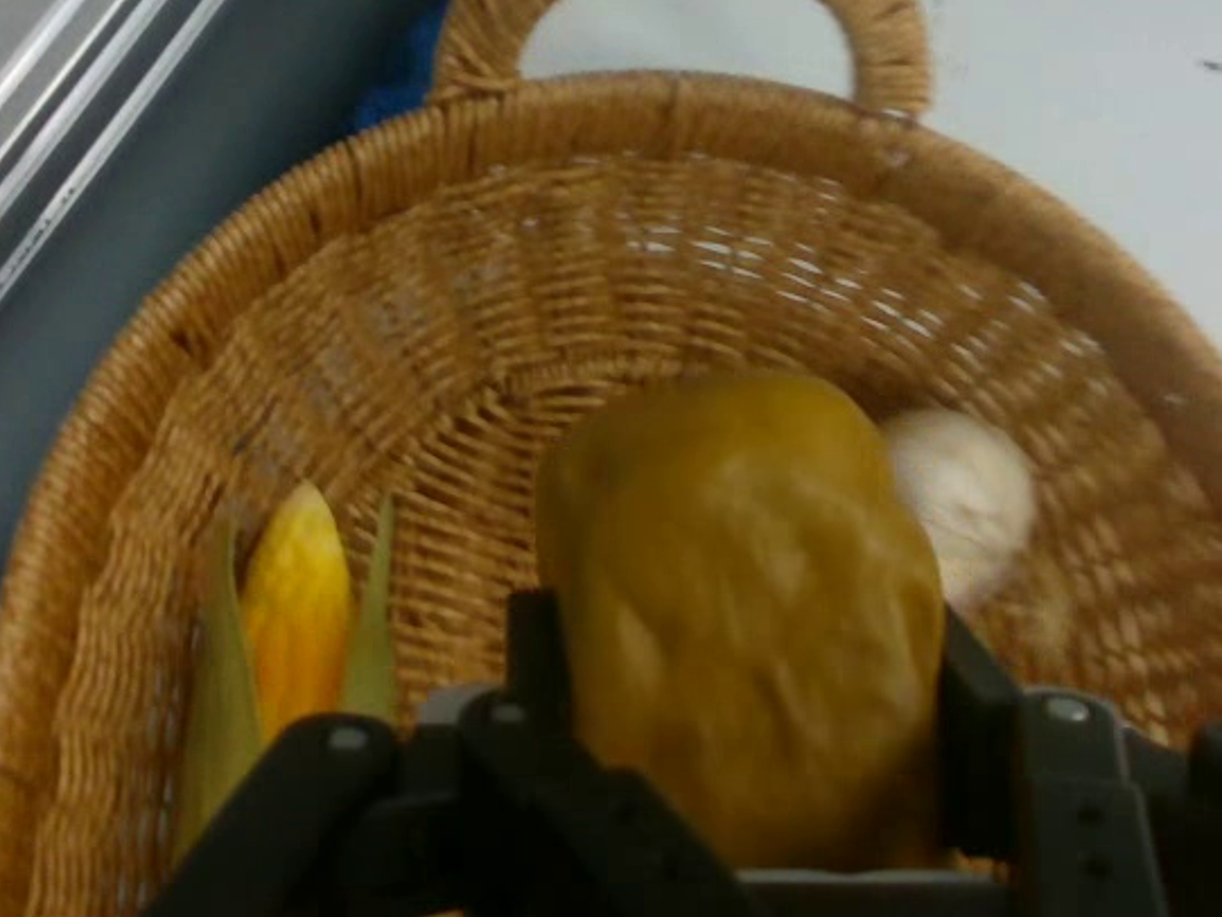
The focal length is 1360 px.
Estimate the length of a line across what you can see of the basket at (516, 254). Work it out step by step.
True size ≈ 23.7 cm
Edges: (43, 467), (1128, 259)
Size in pixels = √((1128 − 43)² + (467 − 259)²) = 1105 px
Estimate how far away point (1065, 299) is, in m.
0.311
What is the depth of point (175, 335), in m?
0.312
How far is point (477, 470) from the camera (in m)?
0.349
